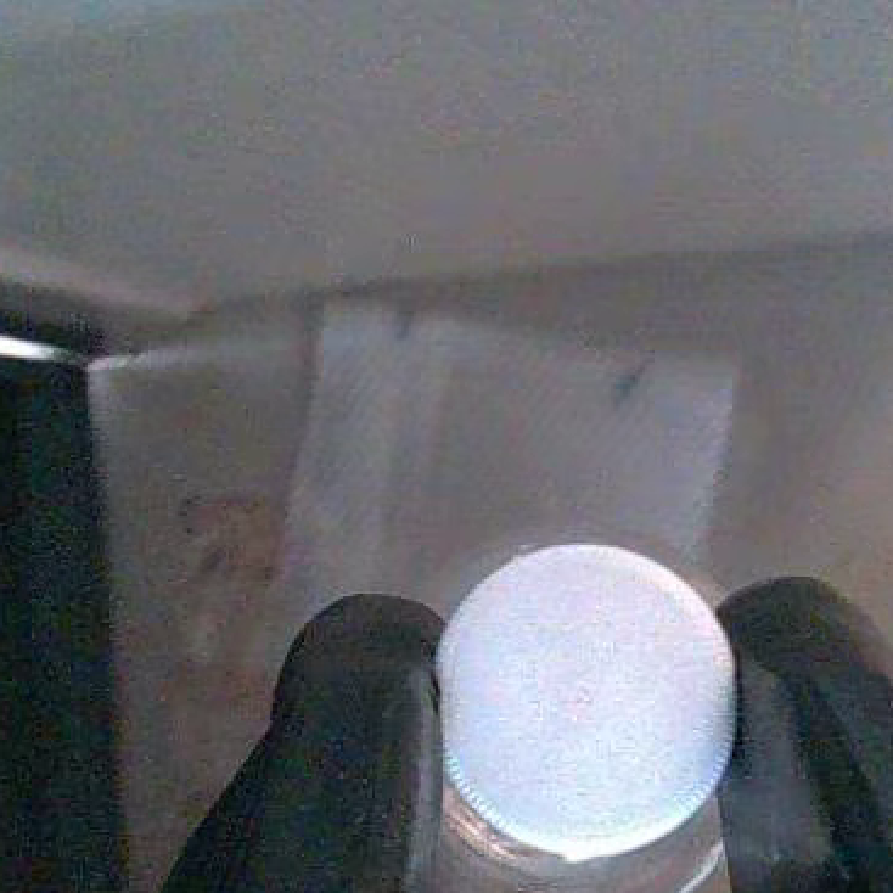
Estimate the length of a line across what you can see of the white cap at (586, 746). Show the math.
True size ~ 2.9 cm
Endpoints: (586, 546), (586, 857)
Size in the image = 857 - 546 = 311 px
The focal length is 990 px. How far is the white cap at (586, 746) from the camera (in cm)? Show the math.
Depth = focal length * true size / size in the image = 990 * 2.9 / 311 = 9.2 cm
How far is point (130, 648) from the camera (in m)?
0.823
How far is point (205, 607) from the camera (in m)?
0.805
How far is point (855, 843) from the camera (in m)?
0.064
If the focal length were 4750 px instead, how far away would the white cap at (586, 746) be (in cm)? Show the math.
Depth = focal length * true size / size in the image = 4750 * 2.9 / 311 = 44.3 cm
